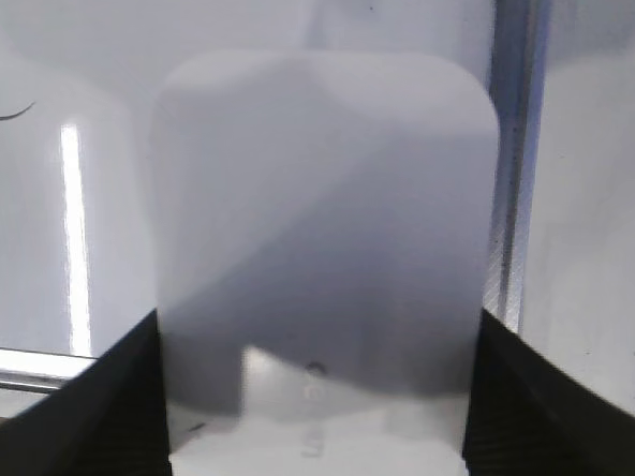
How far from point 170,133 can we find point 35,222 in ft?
0.550

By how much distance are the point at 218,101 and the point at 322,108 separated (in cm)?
1.9

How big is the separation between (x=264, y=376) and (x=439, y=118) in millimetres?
59

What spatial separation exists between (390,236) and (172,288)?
0.140 ft

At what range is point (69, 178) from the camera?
225 mm

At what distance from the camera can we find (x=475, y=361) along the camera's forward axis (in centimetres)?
10.1

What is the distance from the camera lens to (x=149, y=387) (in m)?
0.095

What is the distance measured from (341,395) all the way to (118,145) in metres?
0.159

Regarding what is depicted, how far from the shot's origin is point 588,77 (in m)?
0.193

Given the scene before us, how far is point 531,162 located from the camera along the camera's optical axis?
202 mm

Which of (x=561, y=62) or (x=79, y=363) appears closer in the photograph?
(x=561, y=62)

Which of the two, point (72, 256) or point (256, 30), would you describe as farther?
point (72, 256)

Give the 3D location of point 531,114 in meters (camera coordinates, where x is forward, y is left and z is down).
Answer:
(0.197, -0.080, -0.046)

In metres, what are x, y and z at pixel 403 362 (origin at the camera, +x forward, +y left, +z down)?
(0.103, -0.017, 0.024)

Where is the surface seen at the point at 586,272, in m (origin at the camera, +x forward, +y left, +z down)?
(0.209, -0.106, 0.014)

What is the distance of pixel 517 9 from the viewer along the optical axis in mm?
186

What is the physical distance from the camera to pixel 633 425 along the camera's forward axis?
73mm

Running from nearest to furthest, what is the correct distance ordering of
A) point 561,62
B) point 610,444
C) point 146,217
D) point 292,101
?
point 610,444
point 292,101
point 561,62
point 146,217

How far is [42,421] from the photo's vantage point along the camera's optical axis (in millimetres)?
75

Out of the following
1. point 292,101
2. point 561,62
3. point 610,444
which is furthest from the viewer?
point 561,62

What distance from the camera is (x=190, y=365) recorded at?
0.104 m

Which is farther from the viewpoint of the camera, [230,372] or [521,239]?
[521,239]

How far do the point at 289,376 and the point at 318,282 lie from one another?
20mm
